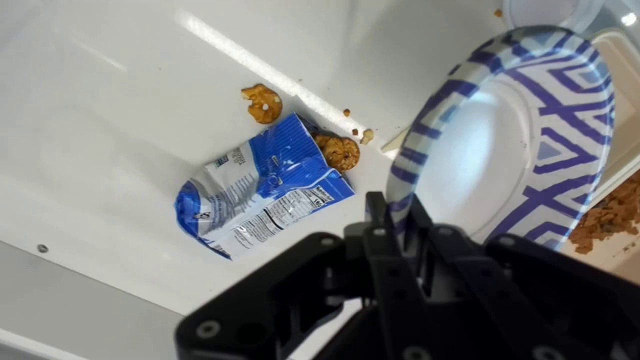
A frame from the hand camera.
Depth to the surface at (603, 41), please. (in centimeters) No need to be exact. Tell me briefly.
The distance between the lens and the surface at (603, 41) is 33 cm.

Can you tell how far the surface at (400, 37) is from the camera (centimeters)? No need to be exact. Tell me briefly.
Seen from the camera, the surface at (400, 37) lies at a depth of 36 cm.

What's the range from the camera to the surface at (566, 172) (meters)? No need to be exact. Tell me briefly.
The surface at (566, 172) has a depth from the camera of 0.20 m.

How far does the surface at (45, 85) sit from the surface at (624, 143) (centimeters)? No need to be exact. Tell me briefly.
Between the surface at (624, 143) and the surface at (45, 85), the distance is 60 cm.

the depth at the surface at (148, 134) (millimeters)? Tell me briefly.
The surface at (148, 134) has a depth from the camera of 394 mm.

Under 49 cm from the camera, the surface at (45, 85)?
Yep.

